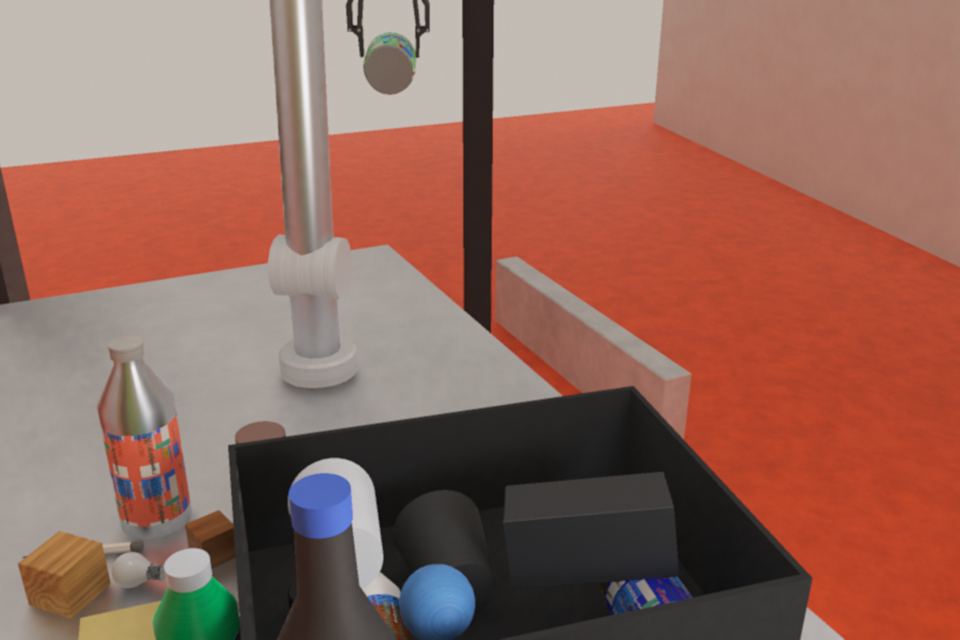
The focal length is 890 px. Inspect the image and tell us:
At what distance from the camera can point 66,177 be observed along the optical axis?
14.277 ft

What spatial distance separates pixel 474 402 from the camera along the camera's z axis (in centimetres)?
111.5

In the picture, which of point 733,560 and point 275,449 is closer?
point 733,560

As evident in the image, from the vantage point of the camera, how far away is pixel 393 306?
138.5 centimetres

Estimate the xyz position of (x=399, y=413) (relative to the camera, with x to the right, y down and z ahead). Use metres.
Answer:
(-0.098, 0.114, 1.090)

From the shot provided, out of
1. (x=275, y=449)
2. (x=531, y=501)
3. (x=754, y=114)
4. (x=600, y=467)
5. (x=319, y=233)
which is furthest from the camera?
(x=754, y=114)

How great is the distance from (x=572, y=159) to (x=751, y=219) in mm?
1204

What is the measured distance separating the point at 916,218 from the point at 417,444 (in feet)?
10.483

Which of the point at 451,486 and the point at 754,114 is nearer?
the point at 451,486

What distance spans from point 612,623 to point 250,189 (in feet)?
12.605

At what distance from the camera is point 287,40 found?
1.000m

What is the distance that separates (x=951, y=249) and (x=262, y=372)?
2.971m

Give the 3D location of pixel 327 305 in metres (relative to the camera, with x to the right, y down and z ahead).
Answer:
(-0.192, -0.018, 1.124)

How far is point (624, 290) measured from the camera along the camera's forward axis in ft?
10.085

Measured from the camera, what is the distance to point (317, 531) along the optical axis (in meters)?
0.426

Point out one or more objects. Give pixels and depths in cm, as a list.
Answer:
- ball [436,603]: 64.1 cm
- box [590,531]: 70.5 cm

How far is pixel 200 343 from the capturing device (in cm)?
126.4

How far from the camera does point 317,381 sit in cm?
113.6
